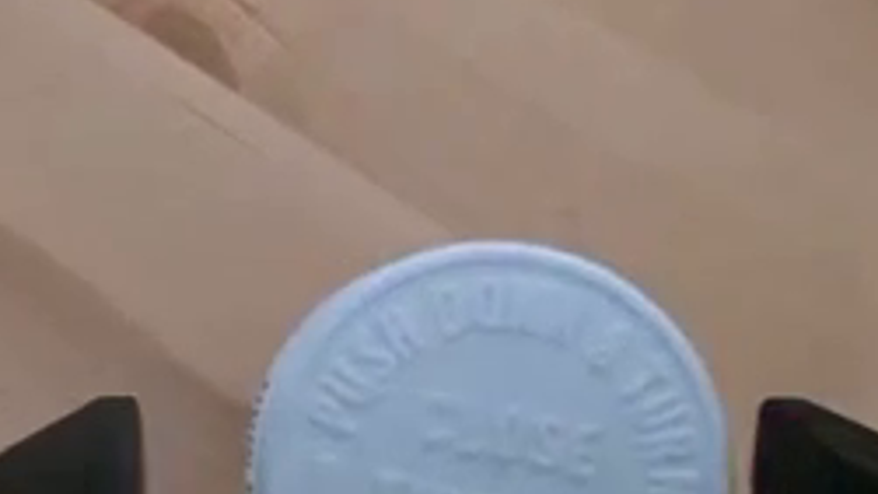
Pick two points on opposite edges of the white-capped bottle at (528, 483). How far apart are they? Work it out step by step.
True size ≈ 4.2 cm
Edges: (250, 483), (729, 483)
Apparent size = 729 - 250 = 479 px
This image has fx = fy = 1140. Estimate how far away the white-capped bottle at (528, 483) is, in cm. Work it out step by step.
Depth = focal length · true size / apparent size = 1140 · 4.2 / 479 = 10.0 cm
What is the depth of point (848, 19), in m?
0.21
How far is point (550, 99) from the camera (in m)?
0.20
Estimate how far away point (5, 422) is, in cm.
19.4
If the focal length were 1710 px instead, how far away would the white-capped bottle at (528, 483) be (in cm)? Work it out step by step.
Depth = focal length · true size / apparent size = 1710 · 4.2 / 479 = 15.0 cm
